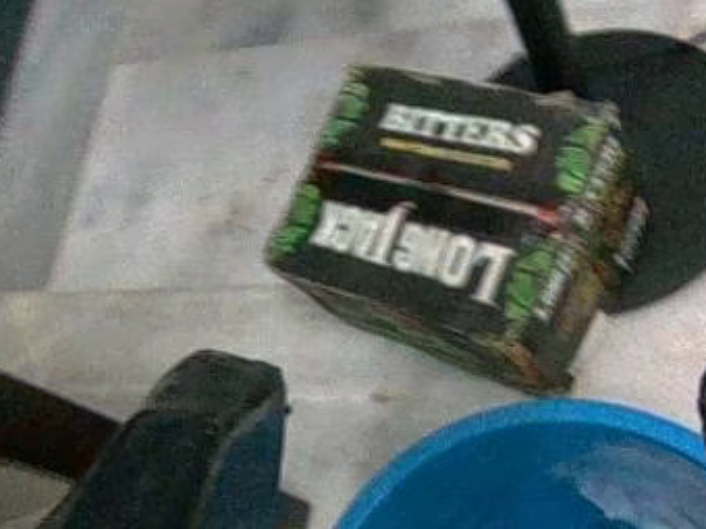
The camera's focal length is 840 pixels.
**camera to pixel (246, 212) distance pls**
Somewhere near 0.840 metres.

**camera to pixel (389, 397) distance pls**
Somewhere near 0.705 metres.

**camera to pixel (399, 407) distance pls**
Somewhere near 0.697 metres.

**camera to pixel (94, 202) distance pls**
Somewhere near 0.915 metres.

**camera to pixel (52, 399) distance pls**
Somewhere near 0.430 metres.

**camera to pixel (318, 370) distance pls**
Somewhere near 0.741 metres.

